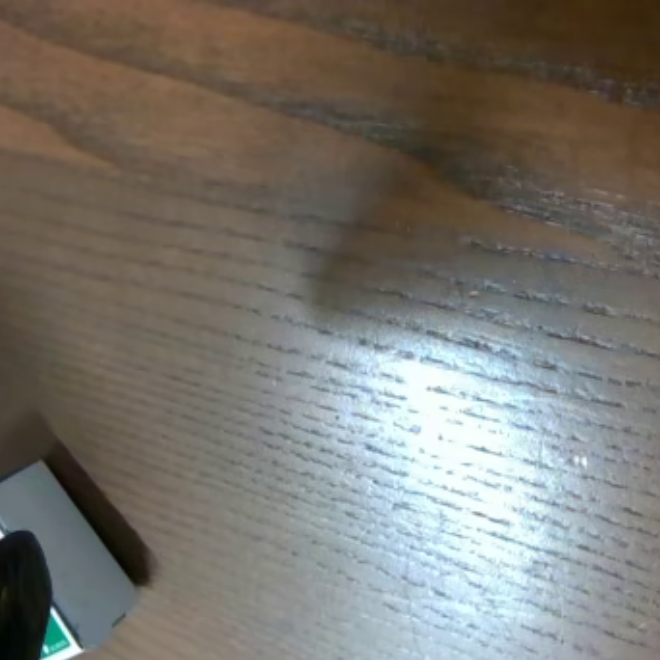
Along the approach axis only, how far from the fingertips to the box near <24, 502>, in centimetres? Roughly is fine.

About 7 cm

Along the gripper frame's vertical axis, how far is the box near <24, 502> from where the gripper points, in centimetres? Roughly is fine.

Down 4 cm

